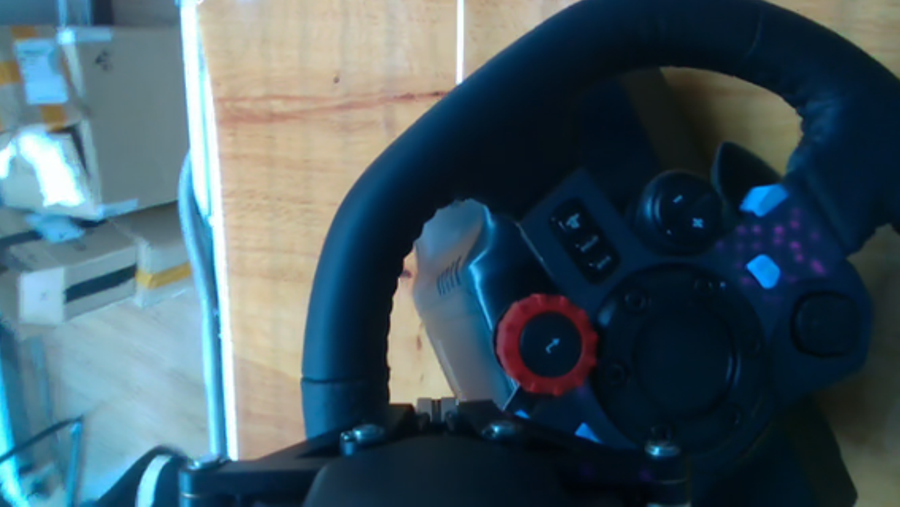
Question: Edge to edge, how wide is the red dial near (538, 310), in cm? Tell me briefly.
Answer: The breadth of the red dial near (538, 310) is about 3.6 centimeters.

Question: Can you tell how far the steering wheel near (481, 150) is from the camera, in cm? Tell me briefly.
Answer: The camera is separated from the steering wheel near (481, 150) by 25.2 centimeters.

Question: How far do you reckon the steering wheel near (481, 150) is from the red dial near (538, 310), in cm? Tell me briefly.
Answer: distance from the steering wheel near (481, 150) to the red dial near (538, 310) is roughly 6.3 centimeters

